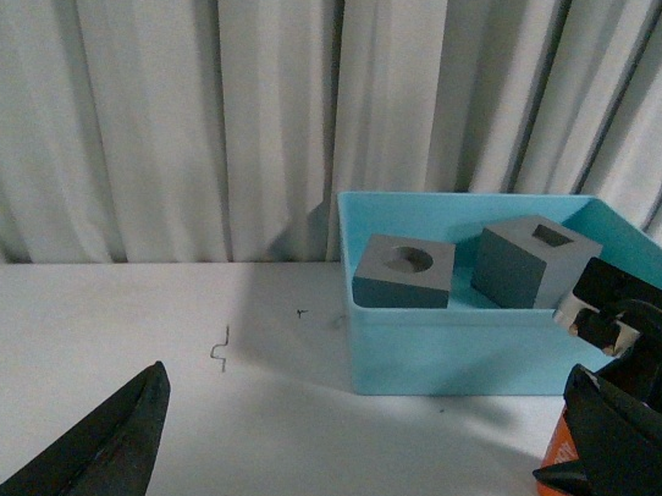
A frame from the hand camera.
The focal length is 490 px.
Which of the spot at pixel [402, 413] and the spot at pixel [516, 137] is at the front, depth-wise? Return JSON.
=> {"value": "spot at pixel [402, 413]"}
How far off is the round-recess cube from whoever took this picture, in cm? Return JSON.
=> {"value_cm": 45.7}
